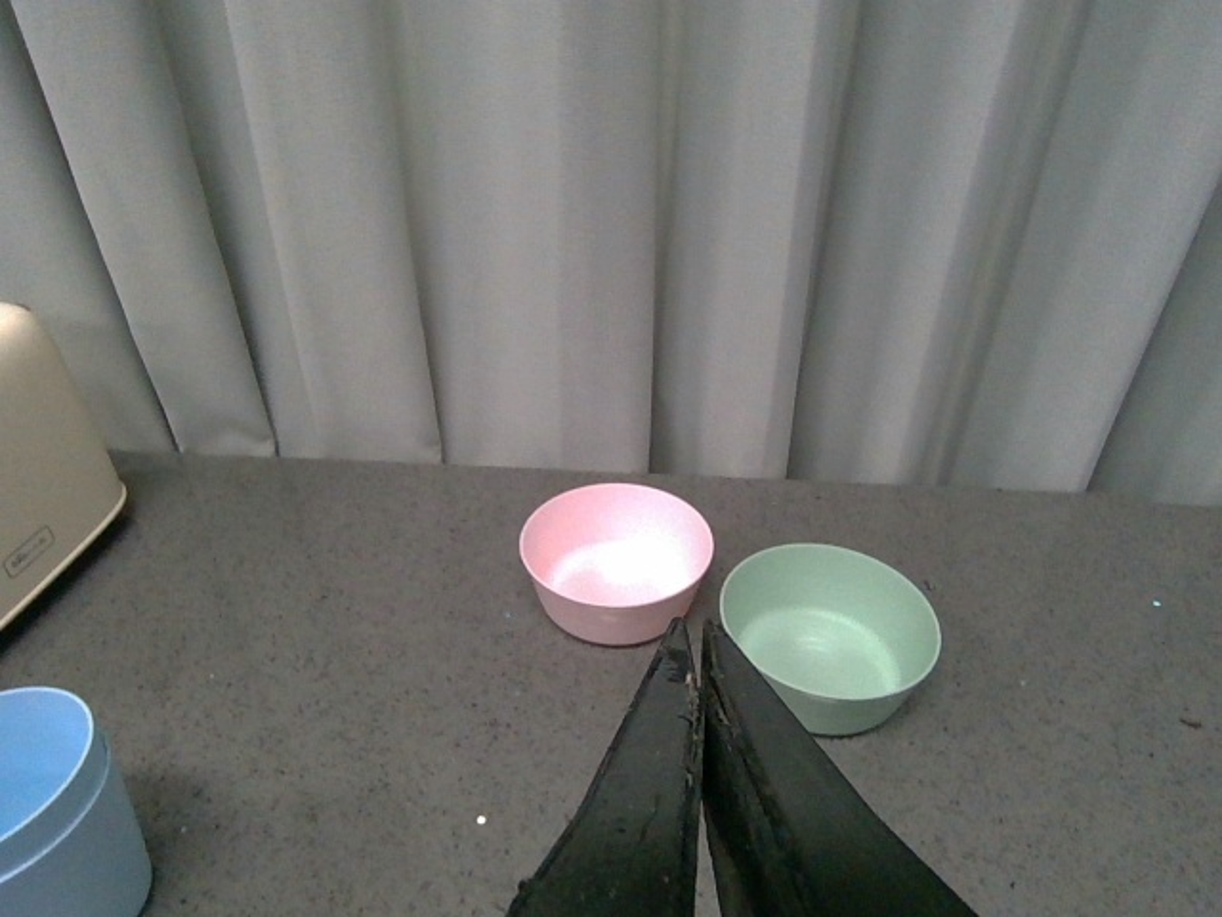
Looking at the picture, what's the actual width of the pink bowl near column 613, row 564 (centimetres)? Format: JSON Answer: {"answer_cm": 11.6}
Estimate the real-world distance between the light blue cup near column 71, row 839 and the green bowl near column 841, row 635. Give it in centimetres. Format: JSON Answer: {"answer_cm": 38.8}
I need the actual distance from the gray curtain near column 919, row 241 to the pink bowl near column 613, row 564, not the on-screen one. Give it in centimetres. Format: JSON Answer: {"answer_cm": 30.9}
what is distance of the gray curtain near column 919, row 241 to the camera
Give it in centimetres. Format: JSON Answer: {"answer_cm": 52.6}
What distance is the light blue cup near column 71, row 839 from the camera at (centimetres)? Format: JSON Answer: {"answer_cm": 27.5}
